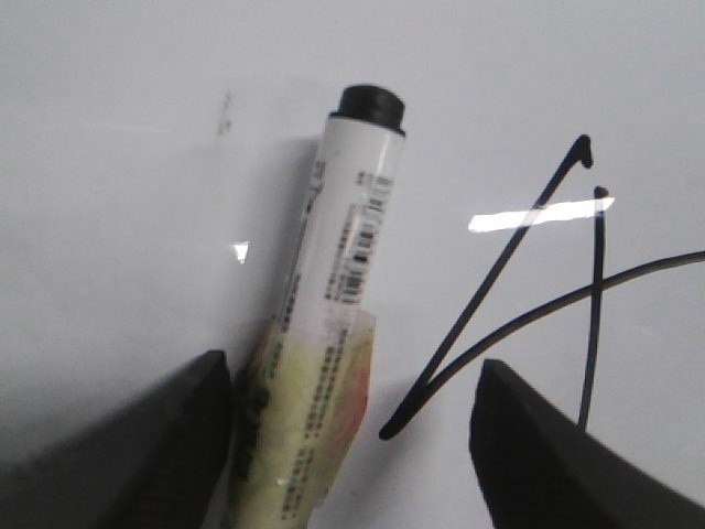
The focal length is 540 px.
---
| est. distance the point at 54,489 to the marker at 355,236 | 6 cm |
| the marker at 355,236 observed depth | 10 cm |
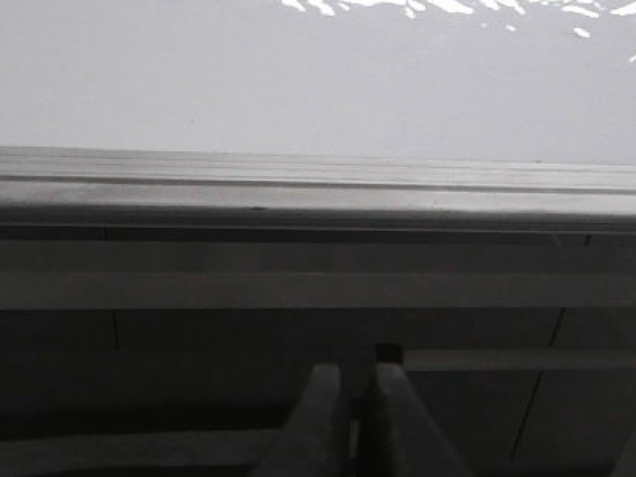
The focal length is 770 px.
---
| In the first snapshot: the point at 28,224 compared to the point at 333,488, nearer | the point at 28,224 |
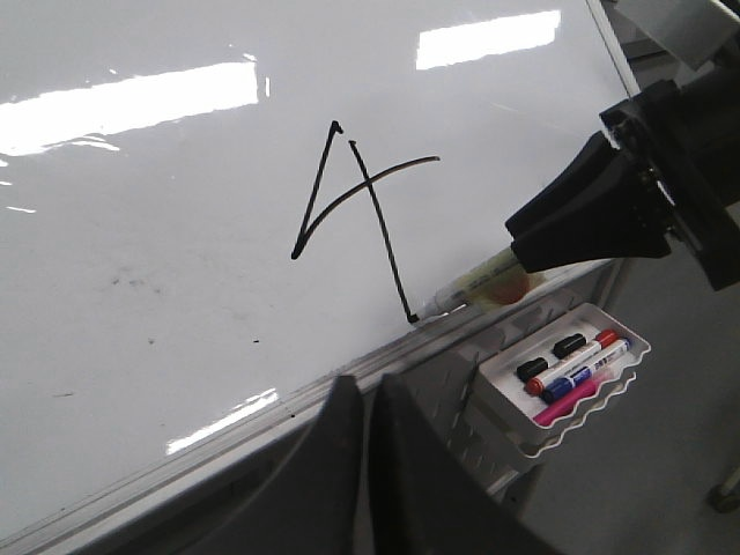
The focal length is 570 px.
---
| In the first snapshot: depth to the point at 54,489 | 6 cm |
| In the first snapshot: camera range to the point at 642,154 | 14 cm |
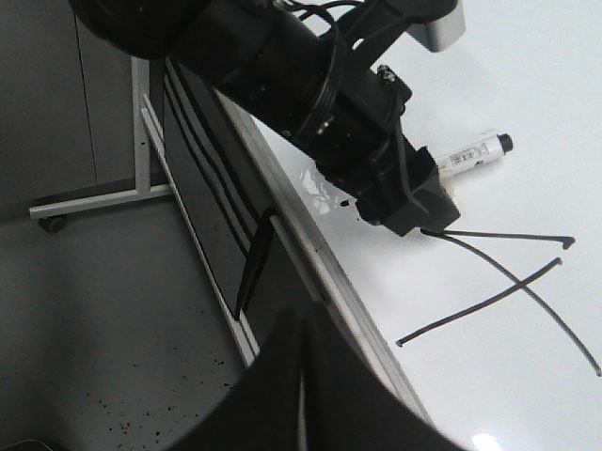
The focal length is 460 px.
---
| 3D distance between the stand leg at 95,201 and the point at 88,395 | 52 cm |
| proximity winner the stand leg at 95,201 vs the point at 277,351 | the point at 277,351 |
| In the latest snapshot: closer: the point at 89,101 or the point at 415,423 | the point at 415,423 |
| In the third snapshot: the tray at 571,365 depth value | 59 cm |
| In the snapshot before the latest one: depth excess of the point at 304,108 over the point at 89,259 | 9 cm |
